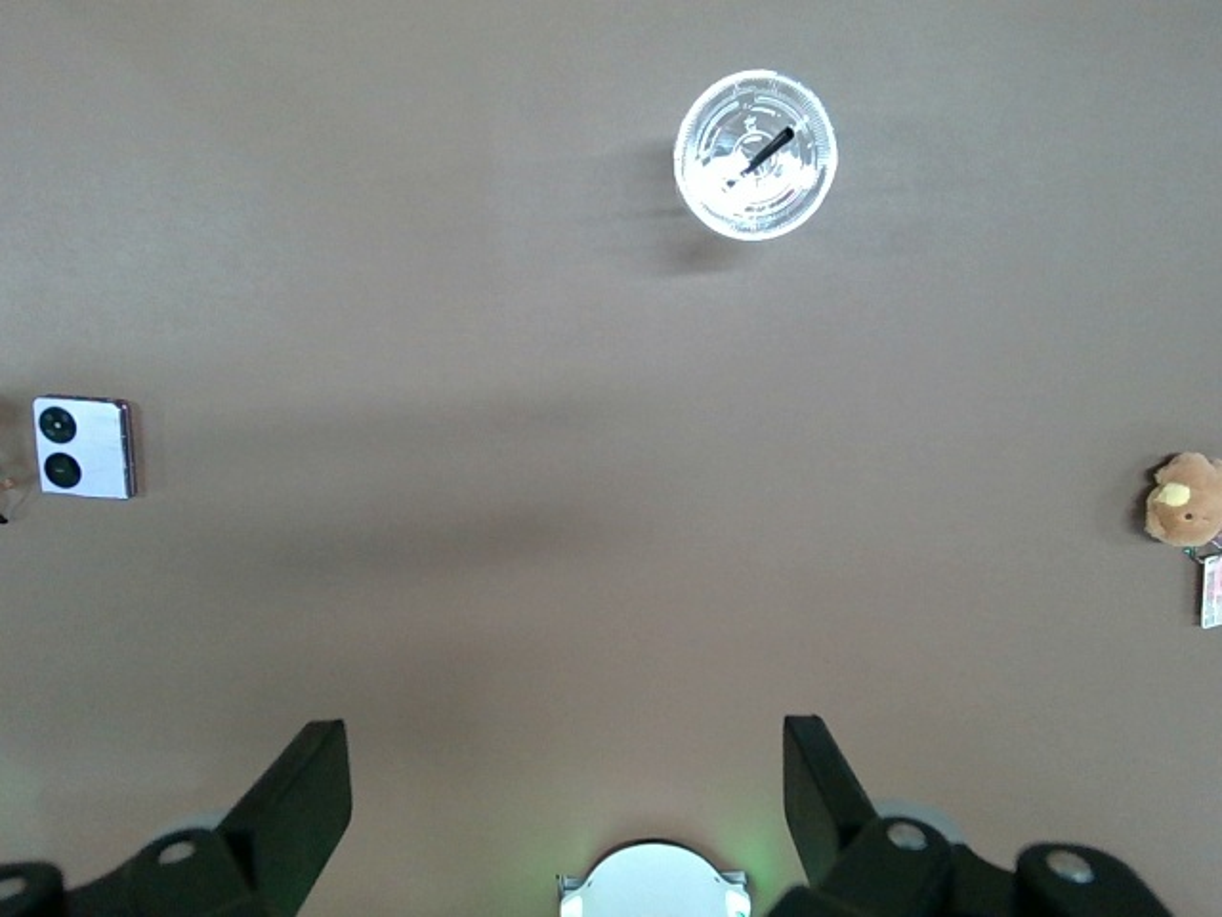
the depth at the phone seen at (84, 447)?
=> About 623 mm.
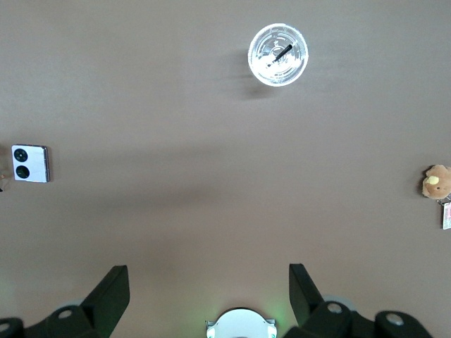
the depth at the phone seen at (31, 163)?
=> About 623 mm.
